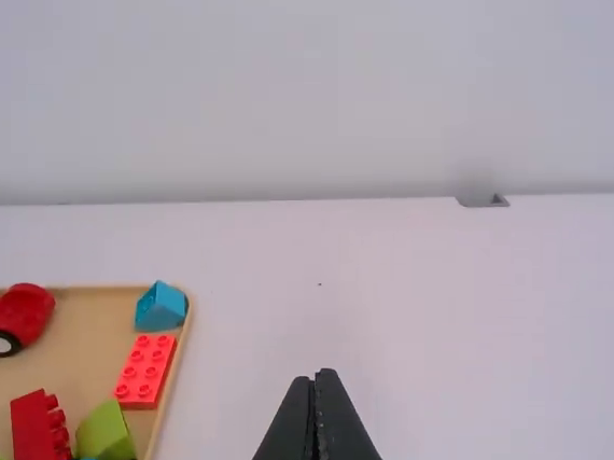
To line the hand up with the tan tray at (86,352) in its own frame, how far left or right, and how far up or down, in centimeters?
18.5 left and 15.7 down
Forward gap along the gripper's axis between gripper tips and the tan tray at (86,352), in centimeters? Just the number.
19.6
